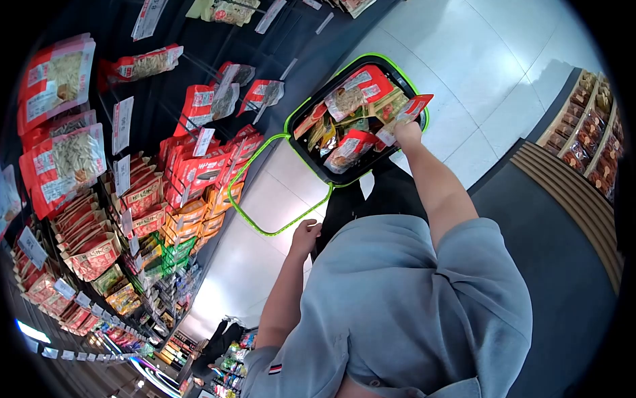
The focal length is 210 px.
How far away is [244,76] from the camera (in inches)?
35.80

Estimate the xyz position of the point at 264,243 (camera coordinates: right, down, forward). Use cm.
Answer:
(-48.6, 40.3, 183.6)

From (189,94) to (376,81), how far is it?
620 mm

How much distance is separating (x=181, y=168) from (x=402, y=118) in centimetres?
78.7

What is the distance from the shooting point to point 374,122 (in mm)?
752

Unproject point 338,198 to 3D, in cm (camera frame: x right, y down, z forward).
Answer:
(9.4, -0.2, 94.8)

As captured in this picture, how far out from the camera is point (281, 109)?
1.046 m

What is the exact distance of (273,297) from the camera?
1.410ft

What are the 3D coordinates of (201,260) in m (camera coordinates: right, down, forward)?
(-1.310, 0.686, 1.996)

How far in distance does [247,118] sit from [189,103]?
1.906 ft

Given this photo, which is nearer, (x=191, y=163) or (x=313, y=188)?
(x=191, y=163)

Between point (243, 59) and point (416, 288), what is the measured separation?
1096 millimetres

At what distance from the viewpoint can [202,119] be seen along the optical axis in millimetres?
626

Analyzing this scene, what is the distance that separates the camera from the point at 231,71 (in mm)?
392

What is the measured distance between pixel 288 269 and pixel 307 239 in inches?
4.01

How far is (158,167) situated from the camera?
2.215 feet

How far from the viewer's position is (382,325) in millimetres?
191

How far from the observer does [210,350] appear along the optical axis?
2.102m

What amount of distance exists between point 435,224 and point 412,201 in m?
0.239
